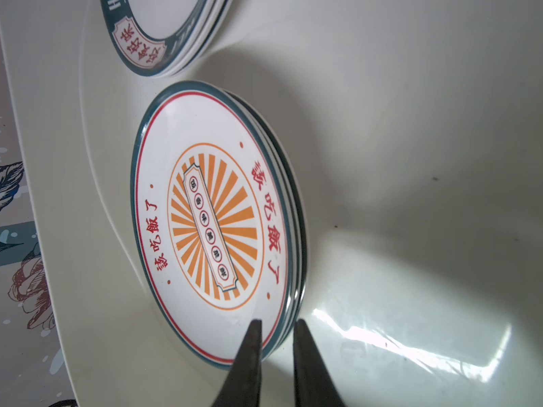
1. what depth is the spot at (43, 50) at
19.4 cm.
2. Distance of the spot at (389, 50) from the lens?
9.1 cm.
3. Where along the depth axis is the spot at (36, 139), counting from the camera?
19.4 cm.
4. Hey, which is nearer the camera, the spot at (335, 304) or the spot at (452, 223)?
The spot at (452, 223).
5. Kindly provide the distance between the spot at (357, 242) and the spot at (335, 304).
3.7 cm.
